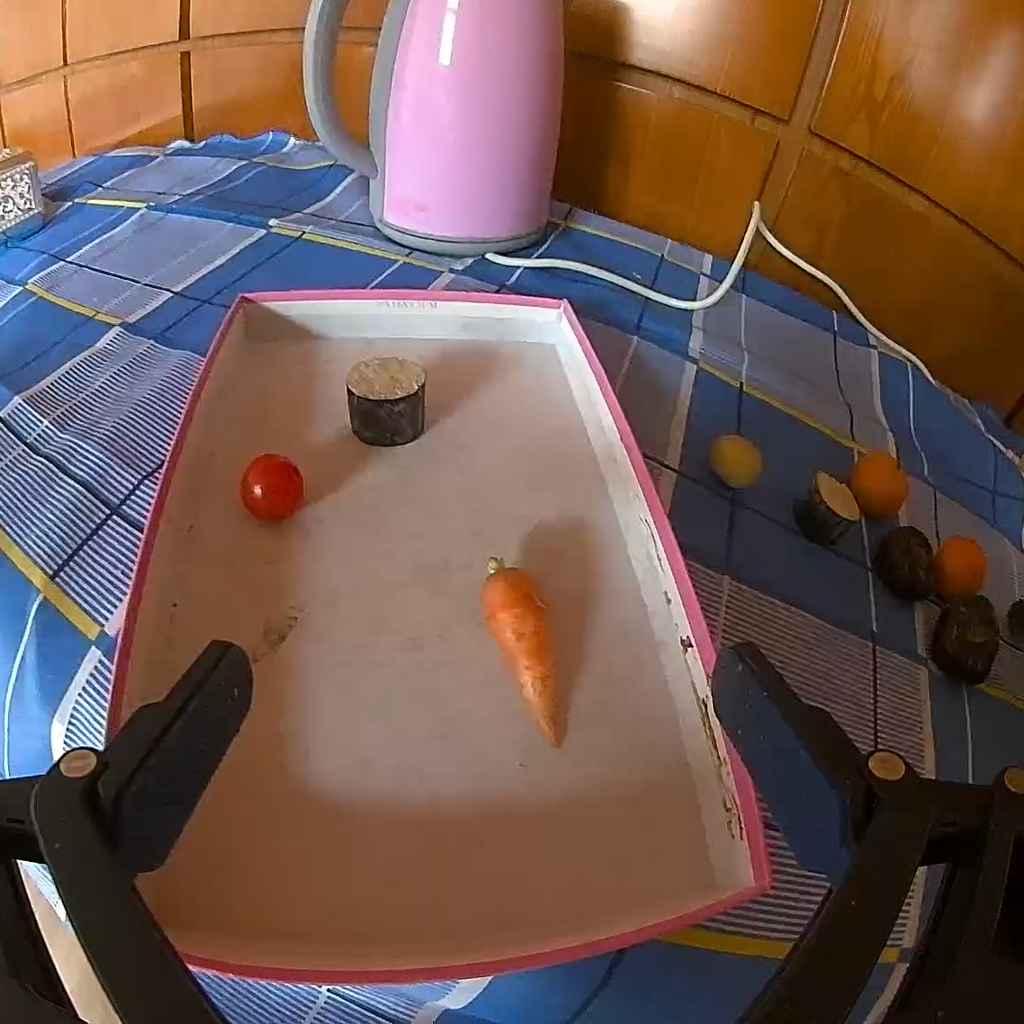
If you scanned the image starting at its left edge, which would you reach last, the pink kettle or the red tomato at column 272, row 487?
the pink kettle

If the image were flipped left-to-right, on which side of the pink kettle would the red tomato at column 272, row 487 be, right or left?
right

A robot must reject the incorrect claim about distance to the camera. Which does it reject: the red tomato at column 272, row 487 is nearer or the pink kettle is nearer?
the pink kettle is nearer

